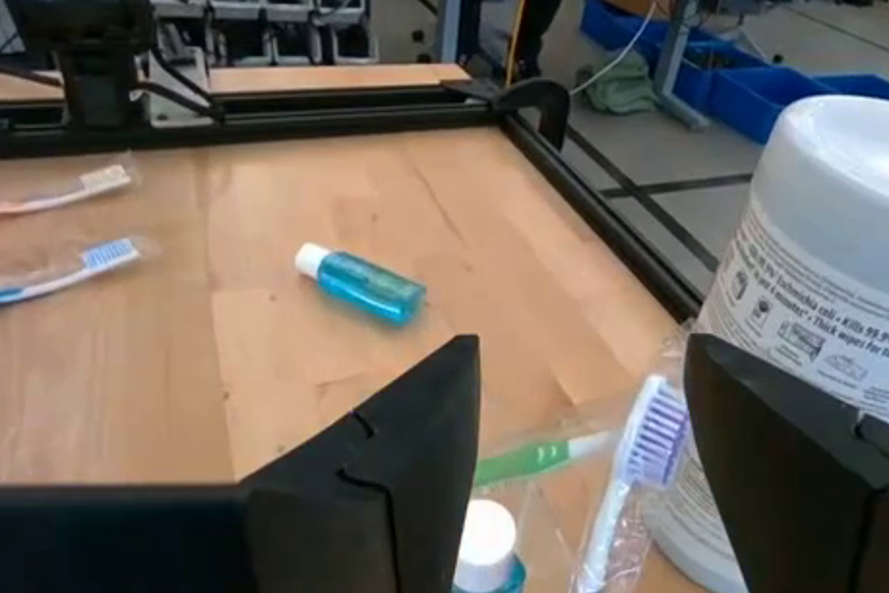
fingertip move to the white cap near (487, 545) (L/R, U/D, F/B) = left by 22 millimetres, then down by 101 millimetres, then forward by 57 millimetres
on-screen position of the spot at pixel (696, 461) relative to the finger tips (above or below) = below
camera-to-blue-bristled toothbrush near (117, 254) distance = 415 millimetres
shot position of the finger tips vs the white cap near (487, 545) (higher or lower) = higher
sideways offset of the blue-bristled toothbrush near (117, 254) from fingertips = left by 281 millimetres
